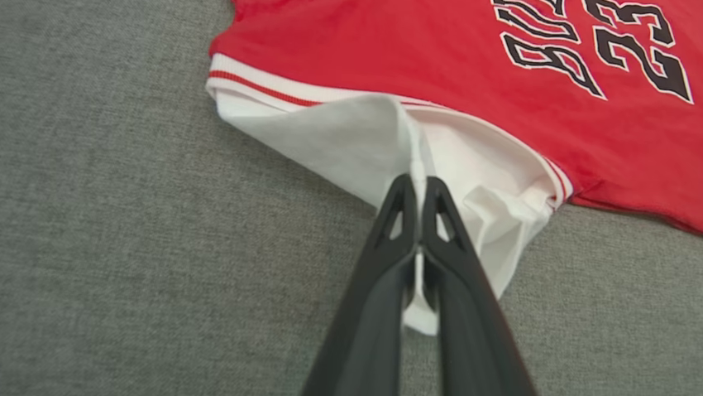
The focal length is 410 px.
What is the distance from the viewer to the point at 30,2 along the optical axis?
6.06 inches

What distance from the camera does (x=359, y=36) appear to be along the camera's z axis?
18.0 cm

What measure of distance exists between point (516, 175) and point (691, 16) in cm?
29.2

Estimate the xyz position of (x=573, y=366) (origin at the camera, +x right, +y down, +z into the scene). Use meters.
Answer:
(0.087, 0.066, 0.154)

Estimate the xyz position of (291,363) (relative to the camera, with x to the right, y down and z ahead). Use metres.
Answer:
(-0.018, 0.051, 0.134)

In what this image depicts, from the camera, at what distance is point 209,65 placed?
16.1 cm

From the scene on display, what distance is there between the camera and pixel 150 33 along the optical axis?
0.524ft

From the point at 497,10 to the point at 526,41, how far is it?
25mm

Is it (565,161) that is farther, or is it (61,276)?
(565,161)

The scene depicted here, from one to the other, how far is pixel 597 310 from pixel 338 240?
112 millimetres

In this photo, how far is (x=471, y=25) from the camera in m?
0.206

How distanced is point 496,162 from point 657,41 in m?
0.190

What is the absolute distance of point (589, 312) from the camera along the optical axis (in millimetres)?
161

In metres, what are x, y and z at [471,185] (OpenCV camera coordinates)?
(0.047, -0.004, 0.157)

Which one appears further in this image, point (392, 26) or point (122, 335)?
point (392, 26)

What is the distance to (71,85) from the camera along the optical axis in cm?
14.5

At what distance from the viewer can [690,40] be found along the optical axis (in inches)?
10.02

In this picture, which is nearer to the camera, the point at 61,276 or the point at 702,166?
the point at 61,276

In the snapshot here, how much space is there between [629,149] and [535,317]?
10.9 cm

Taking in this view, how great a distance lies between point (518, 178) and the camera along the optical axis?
162 millimetres
